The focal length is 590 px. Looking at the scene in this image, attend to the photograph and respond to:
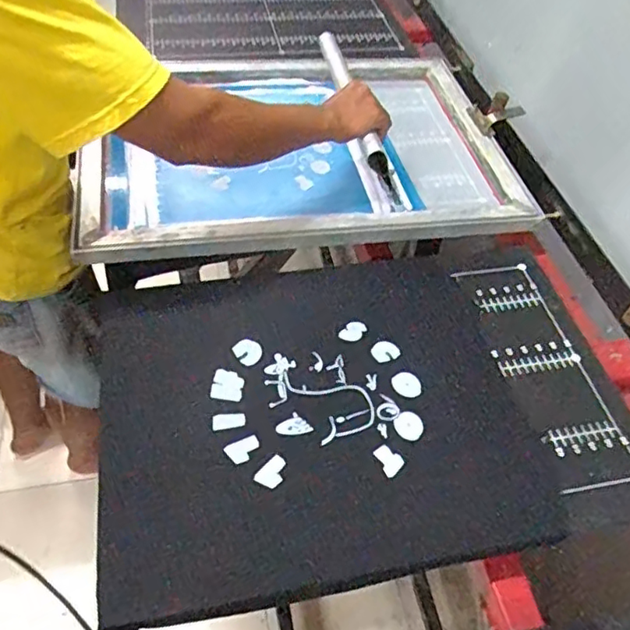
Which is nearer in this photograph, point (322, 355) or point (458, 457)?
point (458, 457)

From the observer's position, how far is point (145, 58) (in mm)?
580

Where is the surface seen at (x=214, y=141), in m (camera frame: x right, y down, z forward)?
(-0.113, -0.193, 0.661)

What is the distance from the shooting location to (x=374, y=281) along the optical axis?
2.678 ft

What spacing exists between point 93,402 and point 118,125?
0.561 metres

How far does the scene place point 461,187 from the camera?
0.965 meters

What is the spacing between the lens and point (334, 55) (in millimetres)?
1037

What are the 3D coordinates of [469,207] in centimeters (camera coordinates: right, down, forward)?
(23.5, -16.4, 90.0)

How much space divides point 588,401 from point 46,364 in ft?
2.599

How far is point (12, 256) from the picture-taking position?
30.53 inches

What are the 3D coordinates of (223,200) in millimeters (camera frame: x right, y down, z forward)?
(-141, -176, 914)

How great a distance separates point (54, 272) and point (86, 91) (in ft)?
1.026

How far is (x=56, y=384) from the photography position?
97.6 centimetres

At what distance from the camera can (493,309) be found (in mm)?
796

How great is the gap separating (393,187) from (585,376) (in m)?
0.376

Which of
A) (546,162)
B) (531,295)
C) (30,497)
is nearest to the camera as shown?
(531,295)

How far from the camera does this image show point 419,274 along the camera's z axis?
0.835 metres

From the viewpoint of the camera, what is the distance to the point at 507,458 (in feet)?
2.132

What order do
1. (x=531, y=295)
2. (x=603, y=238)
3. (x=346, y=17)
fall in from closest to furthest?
(x=531, y=295) → (x=603, y=238) → (x=346, y=17)

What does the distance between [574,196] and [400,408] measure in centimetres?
67.9

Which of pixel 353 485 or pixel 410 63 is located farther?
pixel 410 63

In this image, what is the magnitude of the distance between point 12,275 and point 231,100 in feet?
1.329
